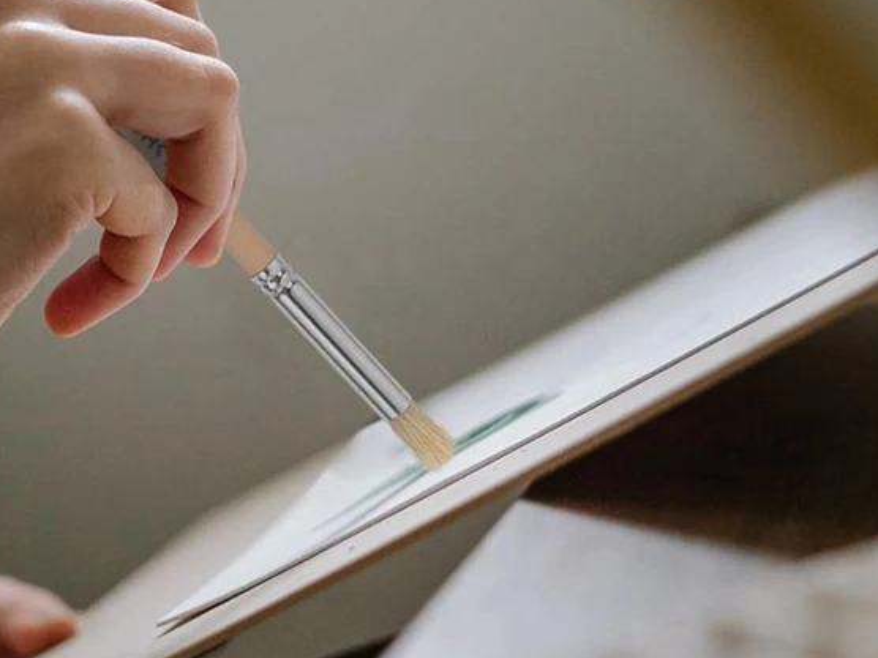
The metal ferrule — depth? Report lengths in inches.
15 in.
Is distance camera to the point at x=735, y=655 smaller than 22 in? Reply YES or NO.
YES.
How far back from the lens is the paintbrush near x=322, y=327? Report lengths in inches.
15 in.
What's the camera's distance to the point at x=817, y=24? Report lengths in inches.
7 in.
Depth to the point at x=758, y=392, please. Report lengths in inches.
15 in.
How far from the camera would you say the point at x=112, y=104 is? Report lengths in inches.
12 in.
